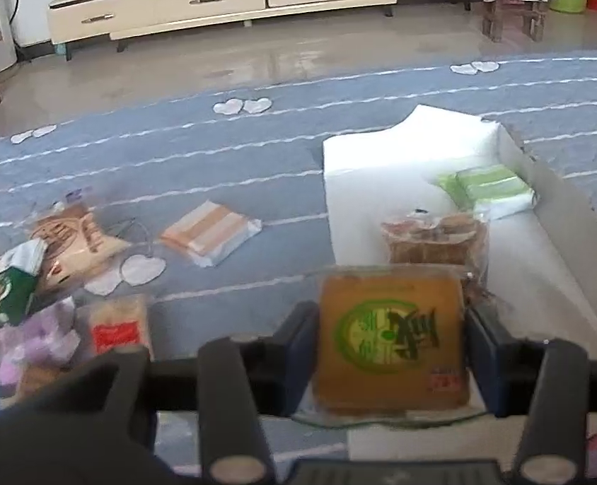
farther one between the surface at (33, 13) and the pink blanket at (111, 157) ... Not found
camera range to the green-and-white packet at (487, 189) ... 0.40 m
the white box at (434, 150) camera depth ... 0.47 m
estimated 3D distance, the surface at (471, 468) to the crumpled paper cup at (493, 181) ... Not in the image
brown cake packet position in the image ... (434, 238)
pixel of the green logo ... (390, 334)
